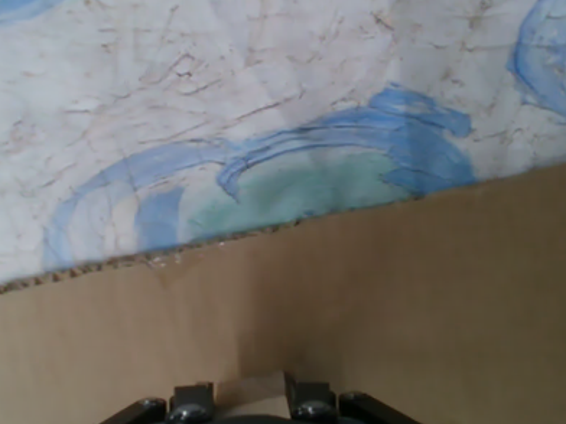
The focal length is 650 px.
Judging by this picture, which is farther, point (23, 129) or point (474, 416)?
point (474, 416)

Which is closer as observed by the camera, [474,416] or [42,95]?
[42,95]

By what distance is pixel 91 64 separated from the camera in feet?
0.887

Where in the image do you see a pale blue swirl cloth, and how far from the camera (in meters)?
[158, 90], 0.274 meters

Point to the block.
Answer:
[257, 391]

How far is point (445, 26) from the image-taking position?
27.7 cm

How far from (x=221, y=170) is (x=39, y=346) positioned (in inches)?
4.30

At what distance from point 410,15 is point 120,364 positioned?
193 millimetres

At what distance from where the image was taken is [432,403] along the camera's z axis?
0.290 meters

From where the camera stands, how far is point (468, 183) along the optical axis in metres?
0.285

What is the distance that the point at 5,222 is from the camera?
27.6 centimetres

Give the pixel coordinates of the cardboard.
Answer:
(448,292)

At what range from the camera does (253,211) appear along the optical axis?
28.1 cm

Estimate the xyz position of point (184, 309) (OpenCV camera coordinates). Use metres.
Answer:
(-0.043, 0.042, 0.280)

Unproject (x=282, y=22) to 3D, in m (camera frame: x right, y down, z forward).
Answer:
(0.000, -0.079, 0.273)

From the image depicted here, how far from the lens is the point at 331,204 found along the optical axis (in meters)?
0.283

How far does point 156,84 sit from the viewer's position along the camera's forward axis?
0.273 meters

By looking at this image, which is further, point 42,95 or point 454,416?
point 454,416

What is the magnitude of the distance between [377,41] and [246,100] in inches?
2.38

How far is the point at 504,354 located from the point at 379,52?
0.142 m
